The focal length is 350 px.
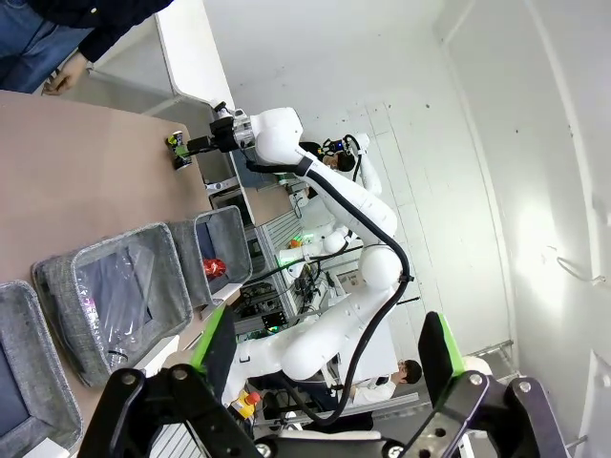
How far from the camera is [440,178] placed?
3152 mm

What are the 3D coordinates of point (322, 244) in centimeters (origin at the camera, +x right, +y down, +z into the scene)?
(9.7, 6.3, 204.8)

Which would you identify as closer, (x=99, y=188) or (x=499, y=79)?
(x=99, y=188)

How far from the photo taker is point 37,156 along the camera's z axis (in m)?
0.47

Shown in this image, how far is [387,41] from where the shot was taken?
2.98 m

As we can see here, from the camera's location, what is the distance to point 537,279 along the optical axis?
8.197 feet

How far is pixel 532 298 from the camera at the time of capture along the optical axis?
8.768 ft

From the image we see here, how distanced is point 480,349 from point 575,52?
3149mm

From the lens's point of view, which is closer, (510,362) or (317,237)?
(317,237)

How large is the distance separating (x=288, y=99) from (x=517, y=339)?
11.439ft

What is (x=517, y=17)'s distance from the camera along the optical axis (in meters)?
1.58

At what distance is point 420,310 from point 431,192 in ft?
3.95

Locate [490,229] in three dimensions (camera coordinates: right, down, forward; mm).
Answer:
(1849, -47, 3143)

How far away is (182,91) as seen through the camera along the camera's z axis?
3.641 ft

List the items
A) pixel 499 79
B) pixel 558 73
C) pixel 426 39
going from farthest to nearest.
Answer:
pixel 426 39 → pixel 499 79 → pixel 558 73

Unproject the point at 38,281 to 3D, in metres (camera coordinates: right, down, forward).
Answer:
(-0.408, 0.071, 0.414)

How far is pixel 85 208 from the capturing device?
575 mm

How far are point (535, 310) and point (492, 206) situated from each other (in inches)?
42.94

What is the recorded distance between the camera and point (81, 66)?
24.12 inches

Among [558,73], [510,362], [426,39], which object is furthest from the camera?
[510,362]

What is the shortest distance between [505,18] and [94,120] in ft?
7.93

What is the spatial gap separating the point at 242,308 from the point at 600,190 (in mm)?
2362
